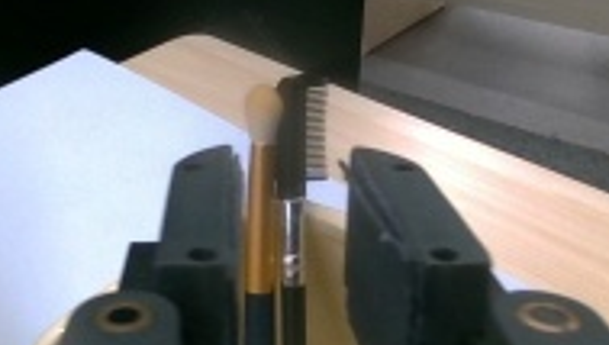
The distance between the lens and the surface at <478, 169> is 39.6 cm.
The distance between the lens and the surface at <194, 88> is 49.9 cm.
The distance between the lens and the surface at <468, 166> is 40.0 cm.
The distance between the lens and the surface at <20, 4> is 100.6 cm.
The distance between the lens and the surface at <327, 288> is 17.5 cm.
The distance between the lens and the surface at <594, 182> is 143.1 cm.
